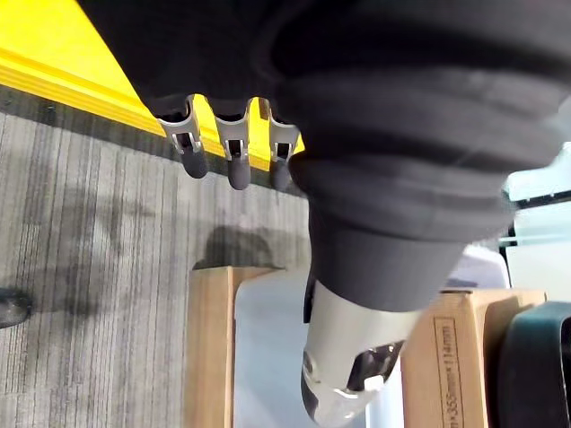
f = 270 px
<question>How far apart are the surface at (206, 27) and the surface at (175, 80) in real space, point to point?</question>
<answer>Somewhere around 2.4 cm.</answer>
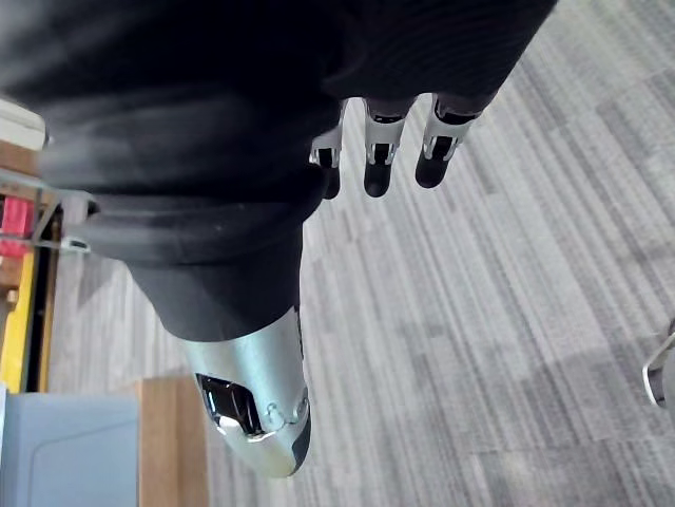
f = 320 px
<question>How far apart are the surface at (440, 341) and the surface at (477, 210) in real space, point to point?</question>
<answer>Somewhere around 25.2 cm.</answer>
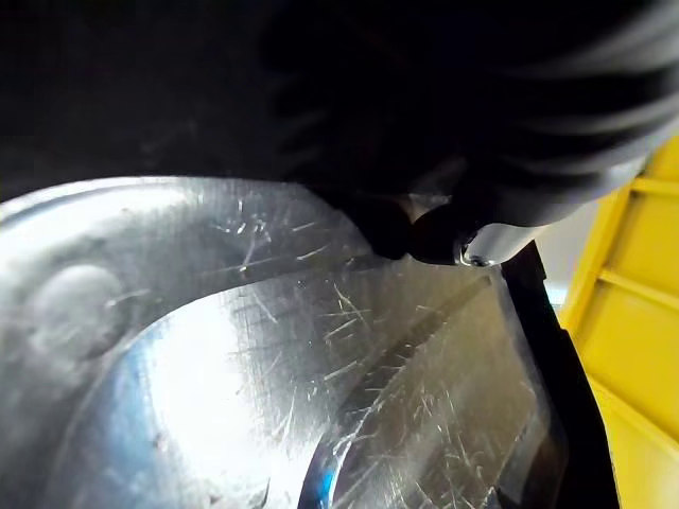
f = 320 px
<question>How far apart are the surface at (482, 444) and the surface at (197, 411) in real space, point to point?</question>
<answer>Somewhere around 11.1 cm.</answer>
